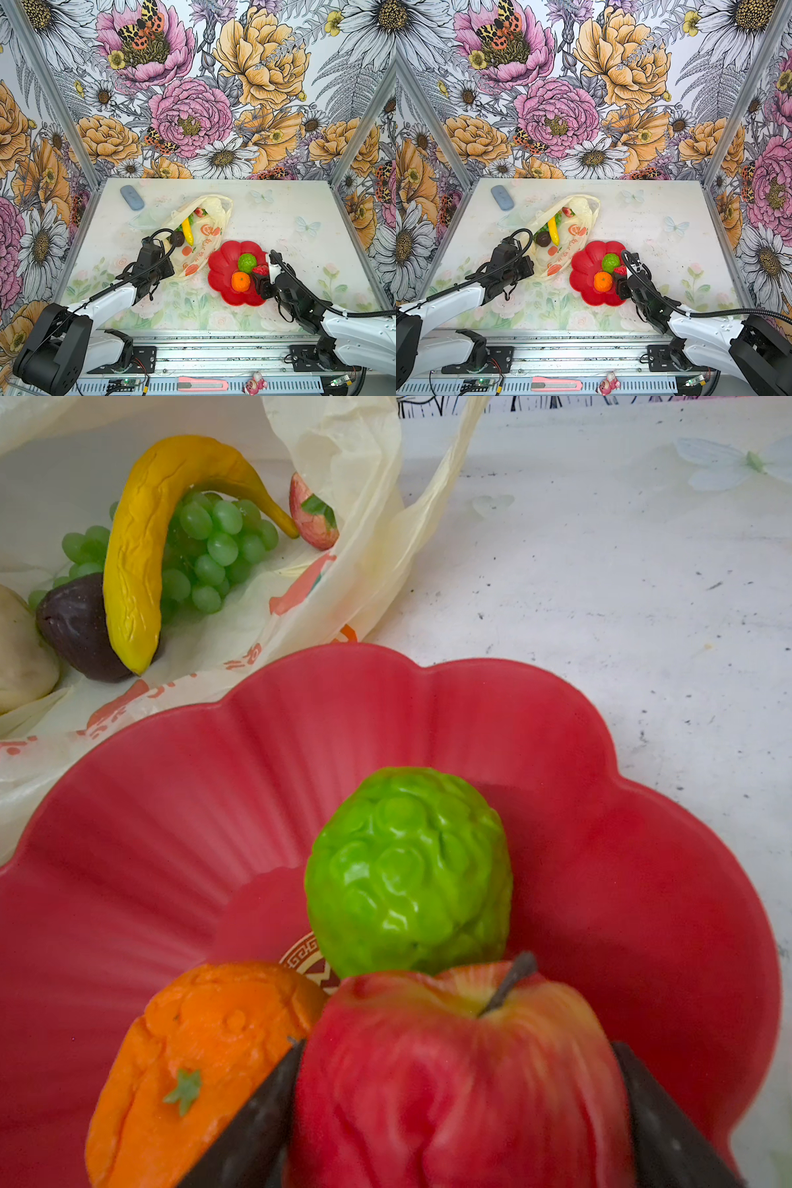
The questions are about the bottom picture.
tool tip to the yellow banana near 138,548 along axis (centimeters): 24
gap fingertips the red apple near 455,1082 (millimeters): 29
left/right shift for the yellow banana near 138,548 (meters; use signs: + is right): -0.18
